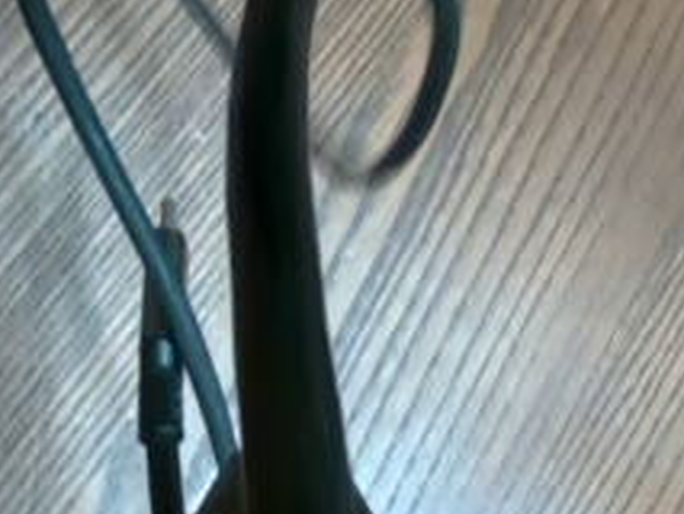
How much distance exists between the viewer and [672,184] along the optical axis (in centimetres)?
32.8

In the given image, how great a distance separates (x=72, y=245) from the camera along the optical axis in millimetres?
242

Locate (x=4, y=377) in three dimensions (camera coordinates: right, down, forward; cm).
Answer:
(-7.7, 2.7, 23.9)

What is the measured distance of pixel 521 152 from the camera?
11.79 inches

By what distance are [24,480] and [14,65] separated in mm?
95

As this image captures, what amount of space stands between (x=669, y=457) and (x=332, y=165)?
0.153m

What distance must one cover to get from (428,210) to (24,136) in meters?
0.111

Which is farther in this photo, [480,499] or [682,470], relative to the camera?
[682,470]

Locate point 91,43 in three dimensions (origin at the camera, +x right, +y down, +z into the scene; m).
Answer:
(-0.058, -0.050, 0.237)

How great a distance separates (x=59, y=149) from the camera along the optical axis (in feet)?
0.778

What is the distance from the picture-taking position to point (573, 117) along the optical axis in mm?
307

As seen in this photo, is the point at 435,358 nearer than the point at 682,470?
Yes

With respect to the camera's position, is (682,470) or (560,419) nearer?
(560,419)

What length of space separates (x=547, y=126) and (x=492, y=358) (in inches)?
2.68

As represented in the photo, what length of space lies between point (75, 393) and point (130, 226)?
0.134 ft

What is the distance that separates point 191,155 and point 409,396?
0.092m

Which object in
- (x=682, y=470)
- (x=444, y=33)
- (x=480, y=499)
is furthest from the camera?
(x=682, y=470)

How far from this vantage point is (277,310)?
0.082 m

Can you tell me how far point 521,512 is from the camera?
316 millimetres

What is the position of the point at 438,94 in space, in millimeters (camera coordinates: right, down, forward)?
(26, -45, 284)

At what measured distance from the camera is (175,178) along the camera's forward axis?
0.251 metres

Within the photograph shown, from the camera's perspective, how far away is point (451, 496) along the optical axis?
0.993 feet

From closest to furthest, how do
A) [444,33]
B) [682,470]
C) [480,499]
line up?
[444,33]
[480,499]
[682,470]
